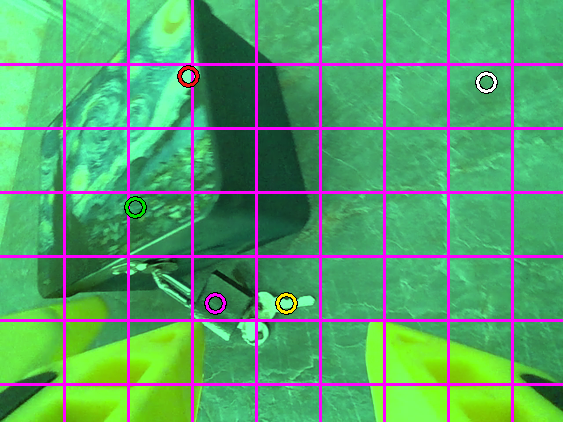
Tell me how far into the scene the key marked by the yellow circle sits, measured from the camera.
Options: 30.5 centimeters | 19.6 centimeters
19.6 centimeters
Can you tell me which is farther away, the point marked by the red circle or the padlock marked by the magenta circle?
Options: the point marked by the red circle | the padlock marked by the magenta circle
the padlock marked by the magenta circle
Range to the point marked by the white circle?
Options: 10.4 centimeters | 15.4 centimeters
15.4 centimeters
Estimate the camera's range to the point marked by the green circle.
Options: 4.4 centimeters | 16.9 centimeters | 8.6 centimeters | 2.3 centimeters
16.9 centimeters
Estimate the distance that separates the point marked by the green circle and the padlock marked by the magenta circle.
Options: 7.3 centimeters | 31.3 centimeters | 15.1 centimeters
7.3 centimeters
